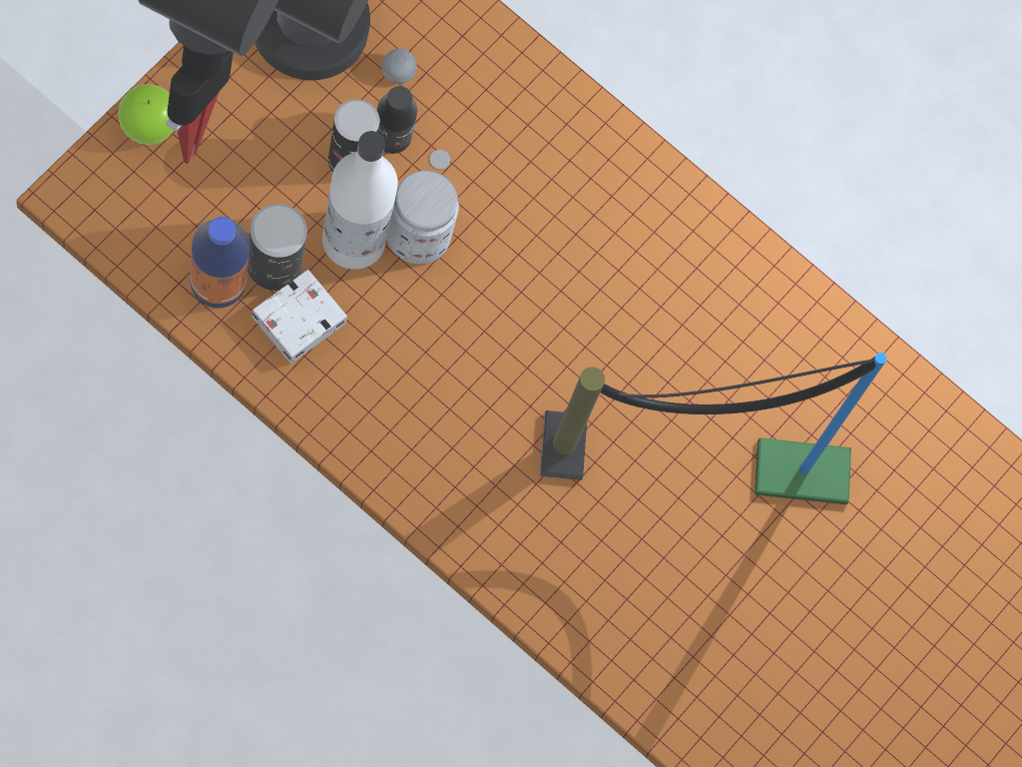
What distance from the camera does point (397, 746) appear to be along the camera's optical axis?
14.523 ft

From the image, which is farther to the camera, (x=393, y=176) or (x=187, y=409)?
(x=187, y=409)

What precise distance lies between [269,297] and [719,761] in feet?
2.478

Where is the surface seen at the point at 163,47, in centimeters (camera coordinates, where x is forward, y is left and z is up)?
(471.1, 50.8, 49.0)

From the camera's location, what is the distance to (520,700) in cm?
446.6

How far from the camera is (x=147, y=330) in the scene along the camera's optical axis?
4.573 m

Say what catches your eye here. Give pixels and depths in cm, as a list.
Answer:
- can [276, 246]: 372.5 cm
- jar [422, 217]: 376.0 cm

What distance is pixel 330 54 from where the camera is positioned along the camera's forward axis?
390.3 cm

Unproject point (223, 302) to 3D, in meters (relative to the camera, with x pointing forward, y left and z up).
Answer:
(3.804, 0.339, 0.096)

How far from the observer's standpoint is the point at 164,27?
472.1 cm

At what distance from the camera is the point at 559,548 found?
3777 millimetres

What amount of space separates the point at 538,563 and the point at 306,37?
0.693 meters

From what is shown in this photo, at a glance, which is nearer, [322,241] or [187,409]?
[322,241]

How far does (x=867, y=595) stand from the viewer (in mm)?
3802

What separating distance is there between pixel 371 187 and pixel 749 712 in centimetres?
74.8

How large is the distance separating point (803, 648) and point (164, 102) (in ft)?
3.256

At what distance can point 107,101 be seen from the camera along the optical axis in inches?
184.06

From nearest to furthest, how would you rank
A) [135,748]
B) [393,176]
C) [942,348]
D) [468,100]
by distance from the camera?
1. [393,176]
2. [468,100]
3. [135,748]
4. [942,348]
